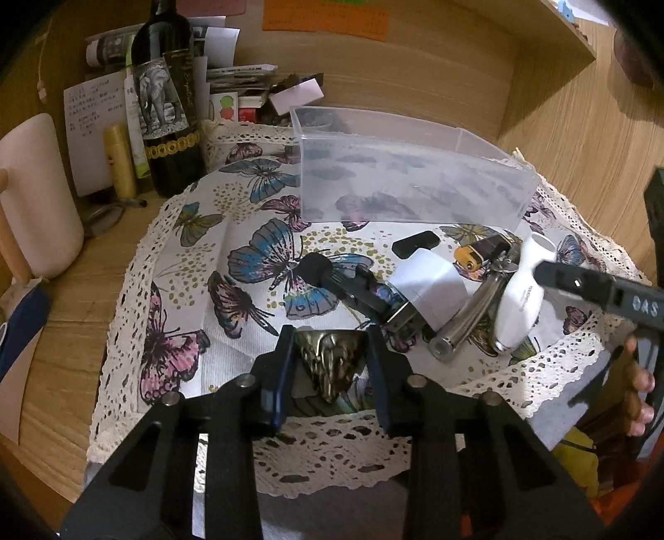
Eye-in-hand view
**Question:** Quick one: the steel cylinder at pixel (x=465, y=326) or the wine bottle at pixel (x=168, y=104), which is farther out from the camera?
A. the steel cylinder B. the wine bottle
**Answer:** B

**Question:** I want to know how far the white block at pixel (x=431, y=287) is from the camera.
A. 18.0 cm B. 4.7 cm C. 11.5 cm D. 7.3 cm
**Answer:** C

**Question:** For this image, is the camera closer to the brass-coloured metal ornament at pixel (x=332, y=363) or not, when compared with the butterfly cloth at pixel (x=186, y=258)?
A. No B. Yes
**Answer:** B

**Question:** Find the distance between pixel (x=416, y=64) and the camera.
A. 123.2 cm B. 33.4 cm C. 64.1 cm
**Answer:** B

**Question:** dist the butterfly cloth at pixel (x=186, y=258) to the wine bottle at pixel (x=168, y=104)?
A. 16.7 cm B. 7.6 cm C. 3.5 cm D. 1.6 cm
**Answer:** A

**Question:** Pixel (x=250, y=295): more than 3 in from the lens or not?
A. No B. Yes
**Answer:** B

